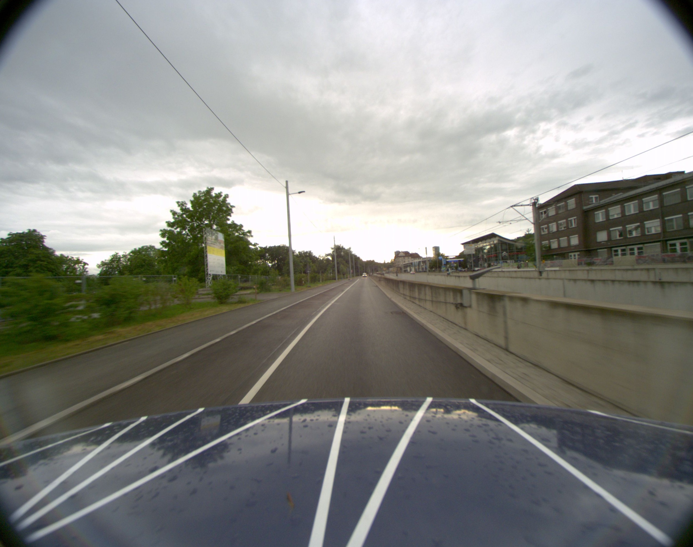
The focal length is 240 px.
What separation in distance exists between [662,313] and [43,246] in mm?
82936

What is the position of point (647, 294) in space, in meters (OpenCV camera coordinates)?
(12.30, 0.75, 9.99)

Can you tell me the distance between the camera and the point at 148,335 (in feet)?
24.0

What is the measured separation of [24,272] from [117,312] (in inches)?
2394

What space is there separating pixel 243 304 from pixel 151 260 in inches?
3070

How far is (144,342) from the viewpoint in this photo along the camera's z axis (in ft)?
21.4

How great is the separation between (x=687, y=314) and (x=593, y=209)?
55.0 m

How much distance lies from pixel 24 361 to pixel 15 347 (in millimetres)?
1422

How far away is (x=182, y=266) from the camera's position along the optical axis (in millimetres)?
35844

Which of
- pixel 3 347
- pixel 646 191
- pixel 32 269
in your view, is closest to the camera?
pixel 3 347

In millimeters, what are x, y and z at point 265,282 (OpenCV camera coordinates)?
(-8050, 616, 23691)

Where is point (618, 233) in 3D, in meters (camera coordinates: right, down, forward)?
(48.43, -7.59, 43.63)

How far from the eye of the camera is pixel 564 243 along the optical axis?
53920 millimetres

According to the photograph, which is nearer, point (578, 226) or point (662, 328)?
point (662, 328)

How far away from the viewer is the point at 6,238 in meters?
44.7

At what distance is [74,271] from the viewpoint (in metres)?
66.9

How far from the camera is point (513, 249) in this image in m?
78.2

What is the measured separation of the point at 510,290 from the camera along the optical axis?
1921 cm

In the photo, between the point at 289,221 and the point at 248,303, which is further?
the point at 289,221

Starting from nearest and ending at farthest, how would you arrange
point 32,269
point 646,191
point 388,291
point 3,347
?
point 3,347, point 388,291, point 646,191, point 32,269

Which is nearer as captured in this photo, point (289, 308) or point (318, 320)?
point (318, 320)

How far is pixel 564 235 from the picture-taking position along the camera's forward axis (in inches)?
2115

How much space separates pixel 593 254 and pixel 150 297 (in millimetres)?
68935
